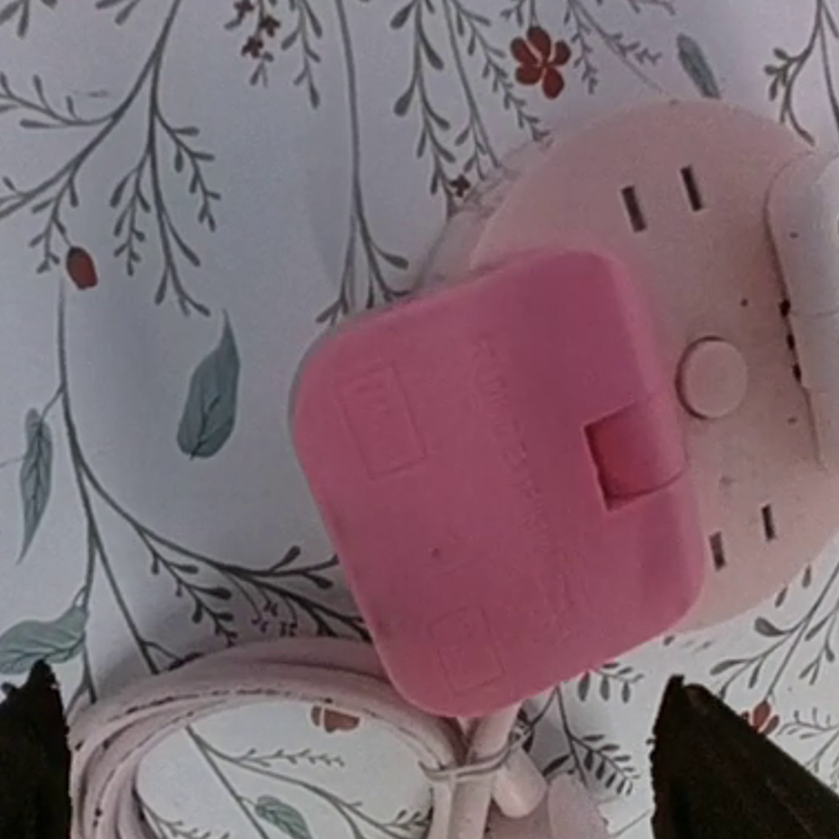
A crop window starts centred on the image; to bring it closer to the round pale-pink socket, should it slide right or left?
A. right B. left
A.
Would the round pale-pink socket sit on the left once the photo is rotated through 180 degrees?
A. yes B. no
A.
